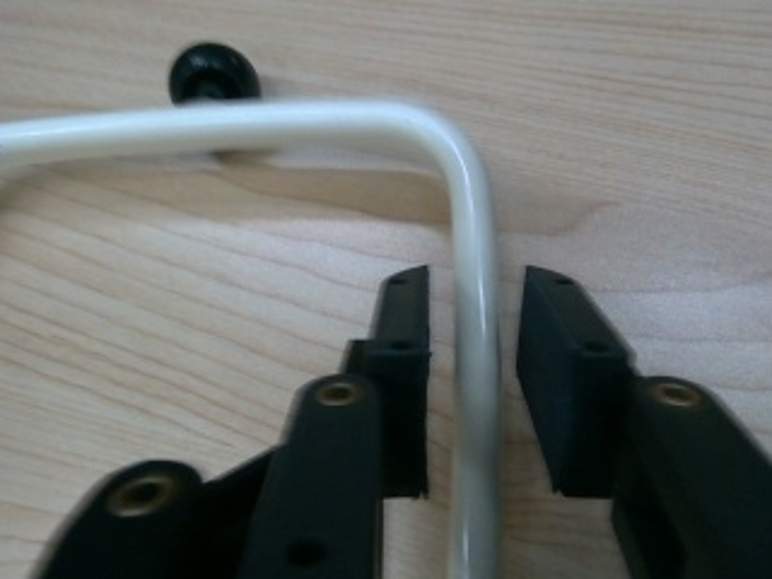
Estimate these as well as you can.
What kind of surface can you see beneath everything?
It's a light surface with a wood grain pattern.
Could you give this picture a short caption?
Gripper jaws around a curved white bar
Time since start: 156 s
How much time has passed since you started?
156 seconds have passed since the start.
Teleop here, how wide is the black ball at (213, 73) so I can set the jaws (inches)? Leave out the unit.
0.5
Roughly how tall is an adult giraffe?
About 4.5 to 5.5 metres
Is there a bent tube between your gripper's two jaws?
Yes, there is.
